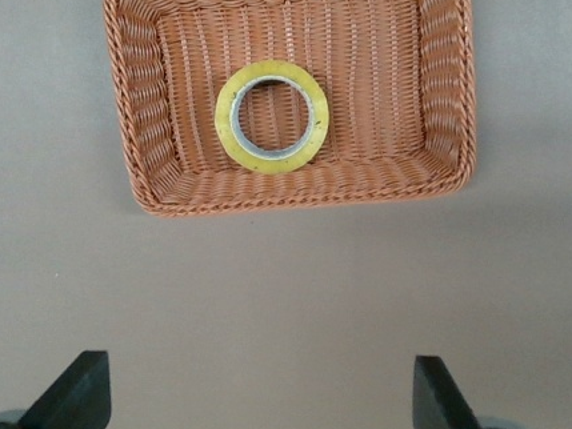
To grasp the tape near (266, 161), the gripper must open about 11.2 cm.
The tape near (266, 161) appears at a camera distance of 52.0 cm.
